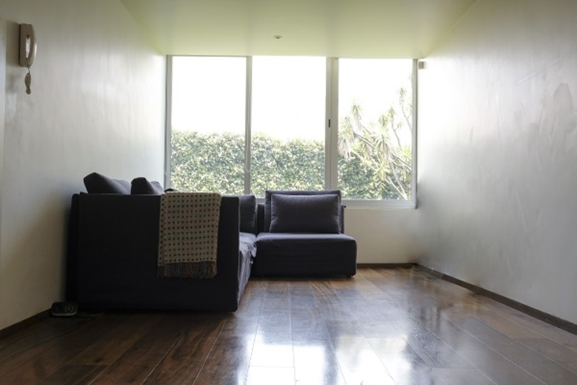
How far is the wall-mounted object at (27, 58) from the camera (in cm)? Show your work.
Edge pixels: (27, 23), (27, 94)
Physical size: about 37.8 cm
Size in pixels = 94 - 23 = 71 px
Focal length: about 560 px
Distance from the camera = focal length * physical size / size in pixels = 560 * 37.8 / 71 = 298.1 cm
